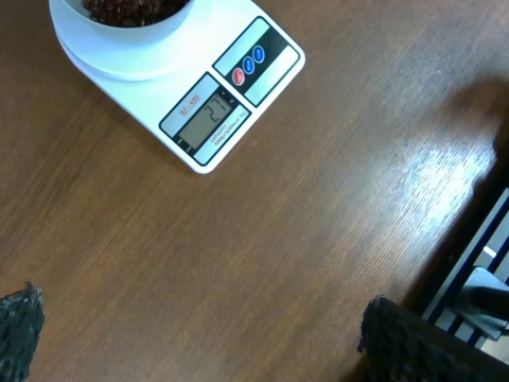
What up/down adjustment of the end effector, in its own frame, centers it on the scale at [194, 70]?
Answer:
Up by 0.034 m.
Does the scale at [194, 70] lie on the left-hand or right-hand side of the gripper?
Answer:
Left.
If the hand keeps moving straight where it points, how far until the fingertips are level with the scale at [194, 70]?
Answer:
0.253 m.
